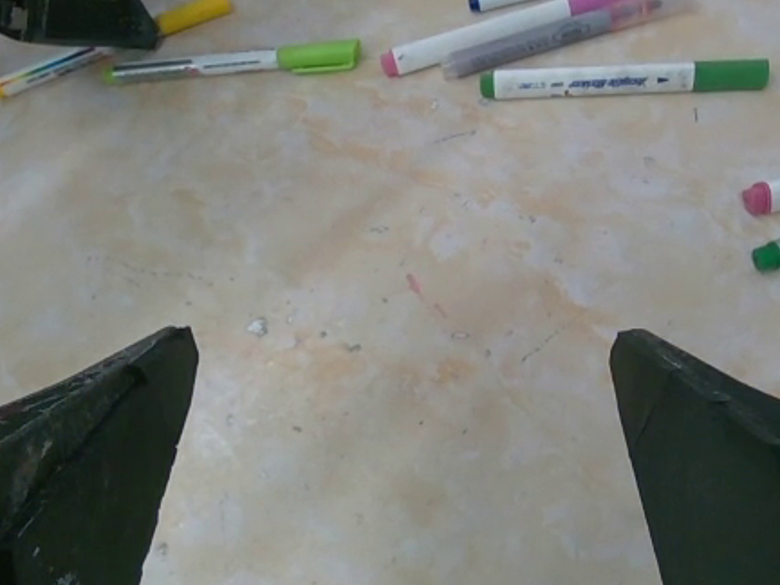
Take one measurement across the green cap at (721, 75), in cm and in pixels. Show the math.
Physical size ≈ 2.9 cm
Endpoints: (695, 77), (767, 73)
Size in pixels = √((767 - 695)² + (77 - 73)²) = 72 px
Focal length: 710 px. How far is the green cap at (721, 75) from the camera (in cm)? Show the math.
Depth = focal length × physical size / size in pixels = 710 × 2.9 / 72 = 28.6 cm
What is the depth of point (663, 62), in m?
0.318
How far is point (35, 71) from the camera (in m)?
0.391
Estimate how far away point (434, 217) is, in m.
0.303
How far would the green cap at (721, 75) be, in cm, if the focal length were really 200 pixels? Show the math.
Depth = focal length × physical size / size in pixels = 200 × 2.9 / 72 = 8.1 cm
